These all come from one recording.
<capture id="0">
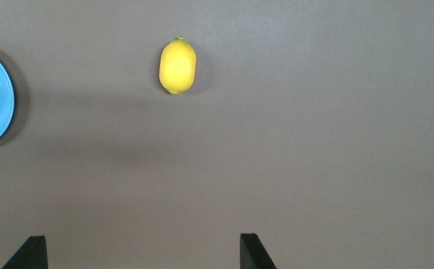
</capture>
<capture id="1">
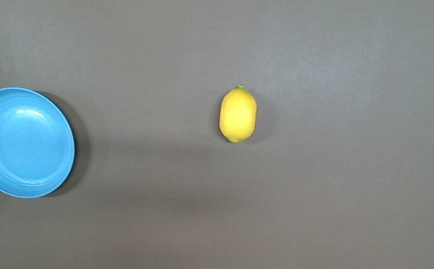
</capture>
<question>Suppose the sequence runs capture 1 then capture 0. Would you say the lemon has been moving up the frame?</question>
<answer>Yes.</answer>
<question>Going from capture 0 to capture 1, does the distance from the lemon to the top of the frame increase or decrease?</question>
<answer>Increase.</answer>
